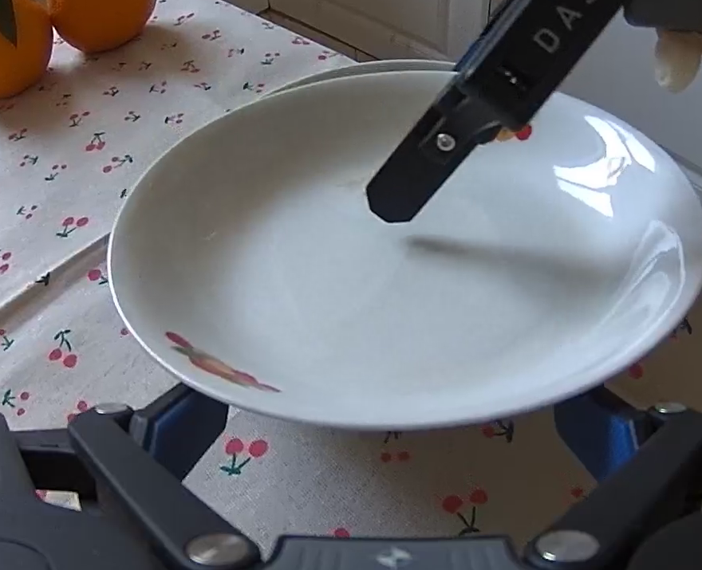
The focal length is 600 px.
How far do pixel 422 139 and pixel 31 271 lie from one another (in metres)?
0.19

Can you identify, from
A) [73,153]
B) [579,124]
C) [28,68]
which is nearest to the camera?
[579,124]

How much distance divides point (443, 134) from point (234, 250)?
7.4cm

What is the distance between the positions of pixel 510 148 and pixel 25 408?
0.21 m

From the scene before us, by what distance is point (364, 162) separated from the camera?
219 millimetres

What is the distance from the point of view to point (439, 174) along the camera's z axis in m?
0.16

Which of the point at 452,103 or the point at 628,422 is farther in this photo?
the point at 452,103

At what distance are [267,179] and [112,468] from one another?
0.459ft

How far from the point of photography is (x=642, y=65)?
727 mm

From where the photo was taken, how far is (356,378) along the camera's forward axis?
15.0cm

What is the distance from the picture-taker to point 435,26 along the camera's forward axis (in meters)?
0.97

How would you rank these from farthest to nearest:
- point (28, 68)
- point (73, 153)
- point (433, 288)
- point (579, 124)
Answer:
point (28, 68), point (73, 153), point (579, 124), point (433, 288)

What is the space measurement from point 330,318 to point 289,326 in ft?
0.04

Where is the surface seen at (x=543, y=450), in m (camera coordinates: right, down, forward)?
(0.062, 0.056, 0.184)

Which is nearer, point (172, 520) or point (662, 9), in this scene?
point (172, 520)

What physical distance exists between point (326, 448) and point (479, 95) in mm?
121

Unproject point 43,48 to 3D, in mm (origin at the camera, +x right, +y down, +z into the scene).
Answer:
(-211, -154, 340)

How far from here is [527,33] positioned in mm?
123

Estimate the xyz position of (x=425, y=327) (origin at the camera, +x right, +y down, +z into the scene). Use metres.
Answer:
(0.020, 0.012, 0.163)

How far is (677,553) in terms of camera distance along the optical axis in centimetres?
5.4

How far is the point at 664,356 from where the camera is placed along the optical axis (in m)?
0.20

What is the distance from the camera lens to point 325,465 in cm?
18.7
